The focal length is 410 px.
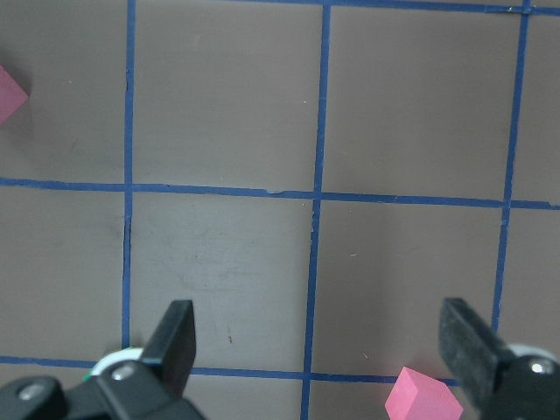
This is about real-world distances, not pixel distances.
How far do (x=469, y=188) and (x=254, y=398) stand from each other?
0.39m

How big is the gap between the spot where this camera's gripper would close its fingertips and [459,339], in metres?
0.05

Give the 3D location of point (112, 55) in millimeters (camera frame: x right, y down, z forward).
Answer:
(-214, -188, 501)

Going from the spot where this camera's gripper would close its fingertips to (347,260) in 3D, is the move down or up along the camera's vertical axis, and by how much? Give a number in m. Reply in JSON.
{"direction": "down", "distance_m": 0.027}

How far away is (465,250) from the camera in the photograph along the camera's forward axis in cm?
51.8

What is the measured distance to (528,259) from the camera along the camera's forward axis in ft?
1.70

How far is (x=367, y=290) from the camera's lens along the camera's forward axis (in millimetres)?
524

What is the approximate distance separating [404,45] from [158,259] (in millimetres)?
406

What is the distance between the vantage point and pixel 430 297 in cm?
52.4

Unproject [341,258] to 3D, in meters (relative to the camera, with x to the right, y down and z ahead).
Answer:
(0.069, 0.063, 0.521)

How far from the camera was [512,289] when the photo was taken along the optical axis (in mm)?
522

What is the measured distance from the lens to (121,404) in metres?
0.09

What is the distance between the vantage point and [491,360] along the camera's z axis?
107 millimetres

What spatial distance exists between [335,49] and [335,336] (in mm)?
361

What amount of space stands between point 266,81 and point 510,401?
1.545ft

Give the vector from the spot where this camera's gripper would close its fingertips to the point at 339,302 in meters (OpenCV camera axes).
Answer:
(0.056, 0.081, 0.366)

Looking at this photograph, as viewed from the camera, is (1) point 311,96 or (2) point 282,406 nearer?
(1) point 311,96

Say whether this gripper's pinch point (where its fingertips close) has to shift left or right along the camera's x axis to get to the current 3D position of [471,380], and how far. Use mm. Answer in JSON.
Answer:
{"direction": "right", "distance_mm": 42}

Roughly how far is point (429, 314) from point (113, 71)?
50.1 centimetres

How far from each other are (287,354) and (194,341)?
414 mm

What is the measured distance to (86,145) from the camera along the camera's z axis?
1.675 ft

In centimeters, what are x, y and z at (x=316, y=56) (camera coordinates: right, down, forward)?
(3.6, -18.6, 50.0)

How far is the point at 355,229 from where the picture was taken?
517 millimetres
